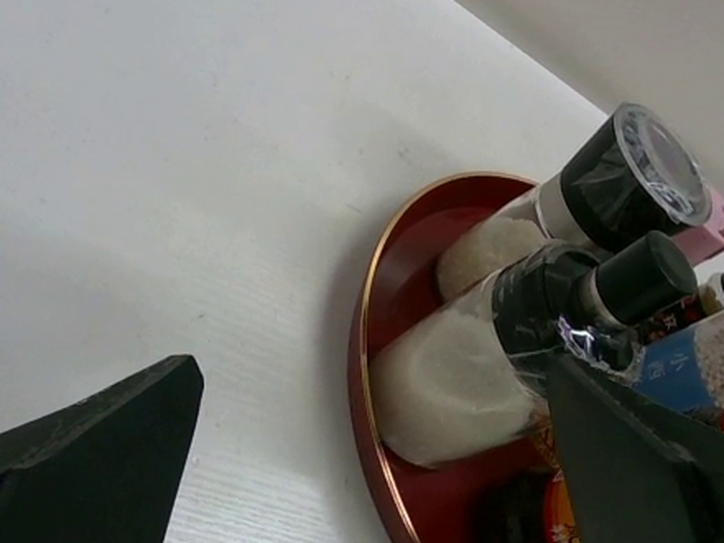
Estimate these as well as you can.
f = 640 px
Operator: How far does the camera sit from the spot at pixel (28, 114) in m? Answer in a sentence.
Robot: That's 0.274 m.
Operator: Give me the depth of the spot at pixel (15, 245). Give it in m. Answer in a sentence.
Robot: It's roughly 0.245 m from the lens.
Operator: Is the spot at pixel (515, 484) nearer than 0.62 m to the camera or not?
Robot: Yes
